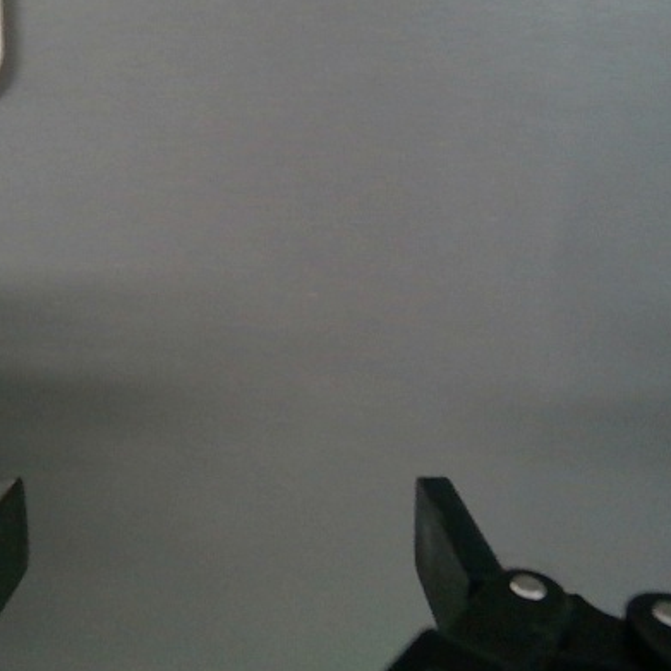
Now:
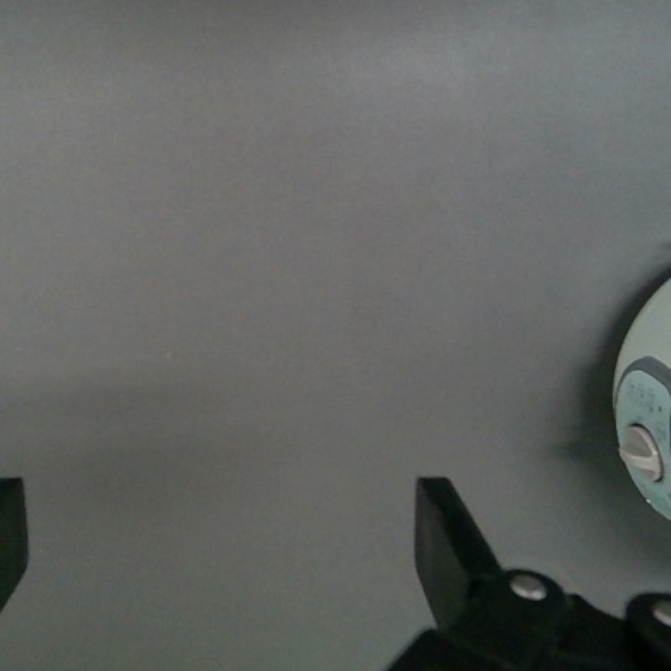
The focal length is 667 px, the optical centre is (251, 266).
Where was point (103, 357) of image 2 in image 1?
[230, 288]
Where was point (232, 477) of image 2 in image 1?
[370, 452]
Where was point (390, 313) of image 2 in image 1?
[610, 274]
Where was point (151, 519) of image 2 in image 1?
[262, 489]
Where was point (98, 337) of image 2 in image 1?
[227, 261]
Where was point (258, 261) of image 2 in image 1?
[451, 188]
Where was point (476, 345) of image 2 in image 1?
out of view
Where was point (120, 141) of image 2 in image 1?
[293, 5]
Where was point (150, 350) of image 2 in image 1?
[291, 286]
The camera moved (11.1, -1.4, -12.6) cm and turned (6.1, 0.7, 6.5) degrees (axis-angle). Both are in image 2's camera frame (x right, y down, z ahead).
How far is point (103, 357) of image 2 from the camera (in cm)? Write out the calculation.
In image 1: (230, 288)
Lens distortion: small
Without the rotation = (230, 288) rotated by (-6.1, -0.7, -6.5) degrees = (228, 362)
Disparity in x = 228 - 103 = 125 px
Pixels from centre = 228 - 251 = -23 px
Depth = (focal length * move right - pixels from centre * move ahead) / disparity = (667 * 11.1 - (-23) * (-12.6)) / 125 = (7403.7 - 289.8) / 125 = 7113.9 / 125 = 56.9 cm
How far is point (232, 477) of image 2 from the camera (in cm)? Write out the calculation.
In image 1: (370, 452)
Lens distortion: small
Without the rotation = (370, 452) rotated by (-6.1, -0.7, -6.5) degrees = (391, 516)
Disparity in x = 391 - 232 = 159 px
Pixels from centre = 391 - 251 = 140 px
Depth = (focal length * move right - pixels from centre * move ahead) / disparity = (667 * 11.1 - 140 * (-12.6)) / 159 = (7403.7 - (-1764)) / 159 = 9167.7 / 159 = 57.7 cm
